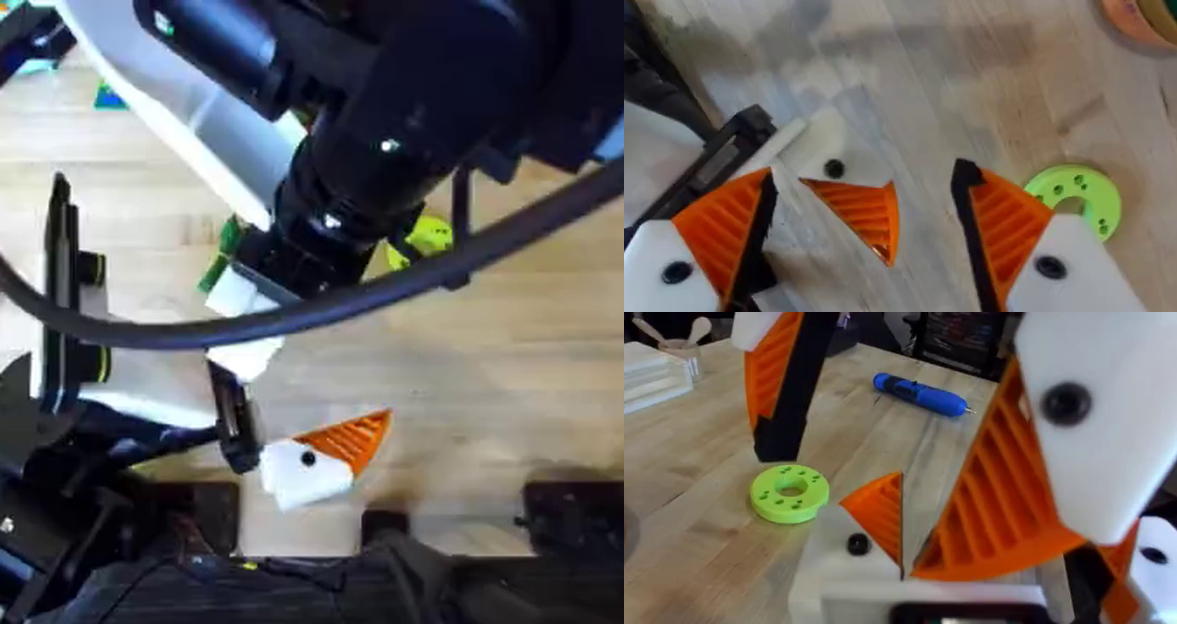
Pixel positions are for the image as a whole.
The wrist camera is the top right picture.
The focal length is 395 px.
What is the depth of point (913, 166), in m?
0.384
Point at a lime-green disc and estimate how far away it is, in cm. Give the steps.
Location: (1076, 192)
Edge pixels: (1043, 169), (1119, 218)
Size in the image = √((1119 - 1043)² + (218 - 169)²) = 90 px
Real size ≈ 8.2 cm
Depth = focal length · real size / size in the image = 395 · 8.2 / 90 = 36.0 cm
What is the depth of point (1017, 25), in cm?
34.3
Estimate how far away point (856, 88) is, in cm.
36.7
